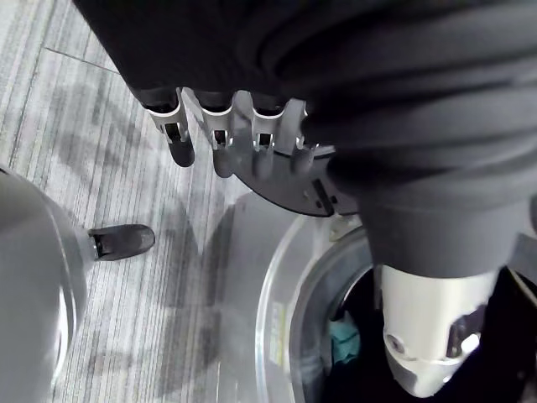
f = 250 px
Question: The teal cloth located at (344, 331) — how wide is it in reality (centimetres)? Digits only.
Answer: 4.1

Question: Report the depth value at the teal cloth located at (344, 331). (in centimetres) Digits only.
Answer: 34.9

